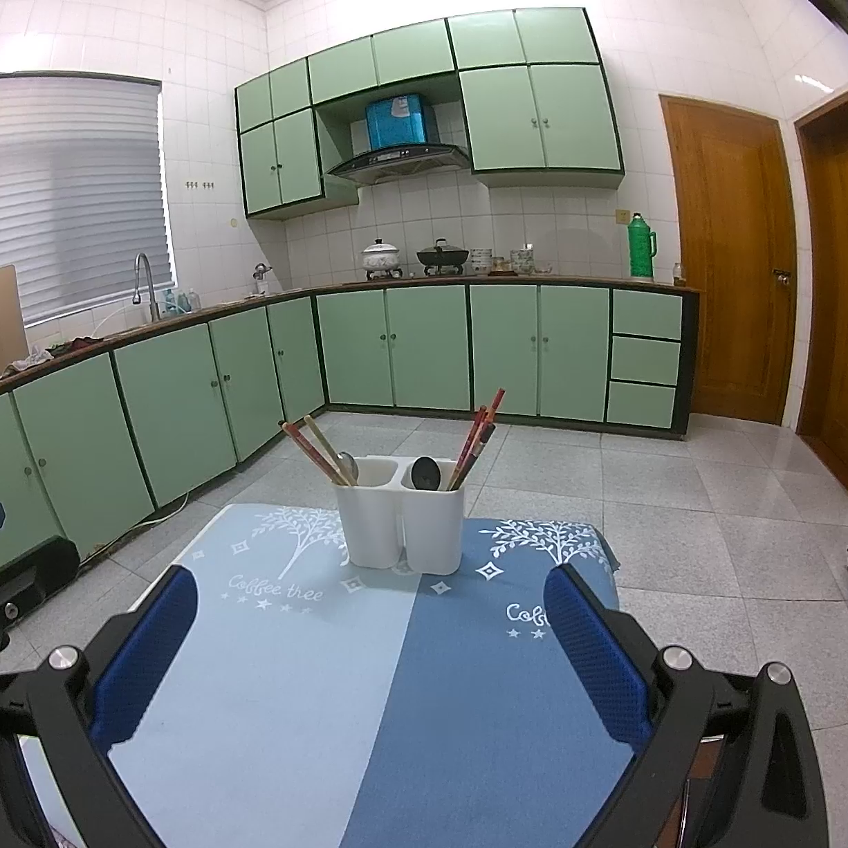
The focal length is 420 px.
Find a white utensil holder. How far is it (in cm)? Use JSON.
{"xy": [383, 513], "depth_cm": 47.6}
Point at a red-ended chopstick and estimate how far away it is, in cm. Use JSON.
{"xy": [299, 438], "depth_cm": 42.9}
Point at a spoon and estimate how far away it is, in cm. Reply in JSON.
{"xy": [425, 469], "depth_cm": 49.6}
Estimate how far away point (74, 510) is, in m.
1.26
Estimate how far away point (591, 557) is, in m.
0.47
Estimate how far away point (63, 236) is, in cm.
144.7
